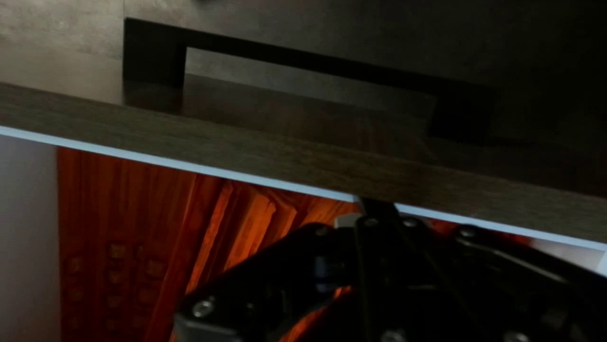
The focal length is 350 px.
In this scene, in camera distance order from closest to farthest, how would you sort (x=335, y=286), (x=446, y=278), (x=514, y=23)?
(x=446, y=278), (x=335, y=286), (x=514, y=23)

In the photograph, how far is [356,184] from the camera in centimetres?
14.4

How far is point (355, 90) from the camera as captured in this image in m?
1.034

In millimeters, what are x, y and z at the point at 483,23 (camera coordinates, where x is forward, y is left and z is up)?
(941, -482, 401)

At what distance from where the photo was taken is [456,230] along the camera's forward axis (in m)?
0.123

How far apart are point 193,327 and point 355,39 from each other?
100.4cm

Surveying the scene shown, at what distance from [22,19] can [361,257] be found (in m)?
1.330

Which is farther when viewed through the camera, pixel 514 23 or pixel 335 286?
pixel 514 23

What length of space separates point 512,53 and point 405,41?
29.8 centimetres

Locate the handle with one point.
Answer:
(308, 59)

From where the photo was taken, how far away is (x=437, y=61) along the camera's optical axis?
0.986 meters

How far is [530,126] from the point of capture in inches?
40.64

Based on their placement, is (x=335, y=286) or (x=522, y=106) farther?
(x=522, y=106)

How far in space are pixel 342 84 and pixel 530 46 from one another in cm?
52.0

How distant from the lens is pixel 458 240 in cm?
11.7

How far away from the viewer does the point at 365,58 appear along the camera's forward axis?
0.998m

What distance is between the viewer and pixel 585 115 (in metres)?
1.003

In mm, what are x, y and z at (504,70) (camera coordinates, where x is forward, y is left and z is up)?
(981, -560, 288)
